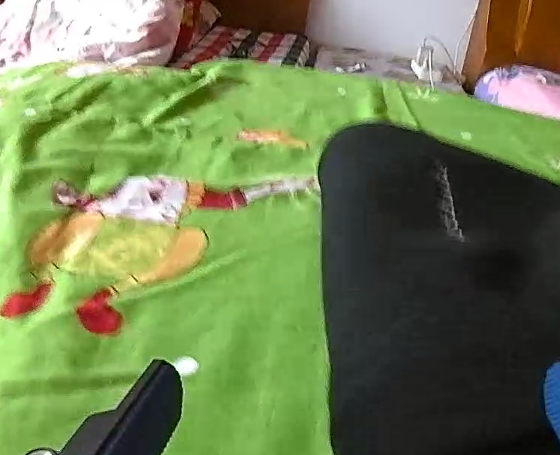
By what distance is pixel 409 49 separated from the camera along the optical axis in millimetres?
1604

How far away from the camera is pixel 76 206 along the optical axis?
27.9 cm

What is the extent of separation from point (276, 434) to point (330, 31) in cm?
164.8

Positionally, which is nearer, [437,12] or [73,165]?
[73,165]

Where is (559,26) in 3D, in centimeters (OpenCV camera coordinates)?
(96.2, -73.6, 132.2)

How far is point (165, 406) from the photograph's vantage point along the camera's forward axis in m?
0.104

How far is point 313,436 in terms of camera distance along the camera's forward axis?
0.165 m

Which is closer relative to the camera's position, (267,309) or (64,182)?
(267,309)

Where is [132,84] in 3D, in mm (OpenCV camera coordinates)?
(-156, -145, 446)

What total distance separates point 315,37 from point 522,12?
75.9 cm

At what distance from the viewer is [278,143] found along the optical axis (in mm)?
384

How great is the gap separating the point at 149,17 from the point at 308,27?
0.729 m

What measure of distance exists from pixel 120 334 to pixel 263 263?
87 mm

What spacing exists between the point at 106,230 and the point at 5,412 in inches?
5.10

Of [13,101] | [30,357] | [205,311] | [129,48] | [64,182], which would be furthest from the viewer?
[129,48]

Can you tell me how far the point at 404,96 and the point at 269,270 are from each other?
0.382 m

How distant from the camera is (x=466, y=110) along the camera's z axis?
0.530 meters

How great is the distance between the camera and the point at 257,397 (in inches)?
7.08

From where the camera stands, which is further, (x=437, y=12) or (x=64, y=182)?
(x=437, y=12)

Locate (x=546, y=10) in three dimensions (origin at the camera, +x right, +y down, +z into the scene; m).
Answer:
(0.902, -0.784, 1.310)

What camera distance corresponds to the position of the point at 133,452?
87mm

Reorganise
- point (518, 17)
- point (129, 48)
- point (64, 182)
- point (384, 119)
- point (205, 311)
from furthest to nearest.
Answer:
point (518, 17) > point (129, 48) > point (384, 119) > point (64, 182) > point (205, 311)

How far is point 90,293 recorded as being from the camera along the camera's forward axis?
8.70 inches
